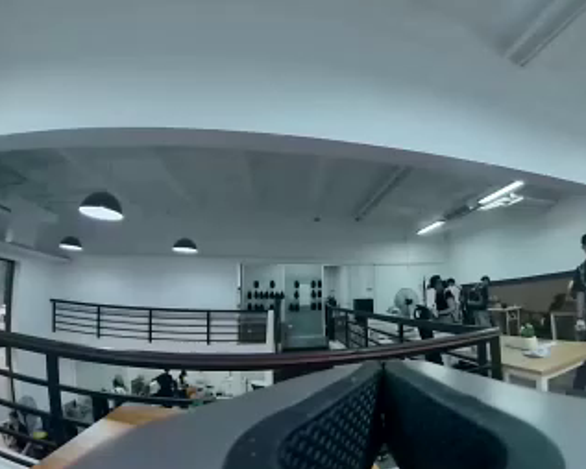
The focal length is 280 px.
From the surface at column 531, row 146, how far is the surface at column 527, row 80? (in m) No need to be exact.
0.9 meters

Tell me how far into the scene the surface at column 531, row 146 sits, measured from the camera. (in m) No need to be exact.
1.6 meters

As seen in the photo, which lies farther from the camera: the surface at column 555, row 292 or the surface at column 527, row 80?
the surface at column 555, row 292

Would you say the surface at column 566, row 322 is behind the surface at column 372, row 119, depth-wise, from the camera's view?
yes

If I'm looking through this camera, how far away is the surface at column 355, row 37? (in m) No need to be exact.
1.7 meters

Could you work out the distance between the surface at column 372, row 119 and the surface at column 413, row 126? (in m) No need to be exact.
0.3 meters

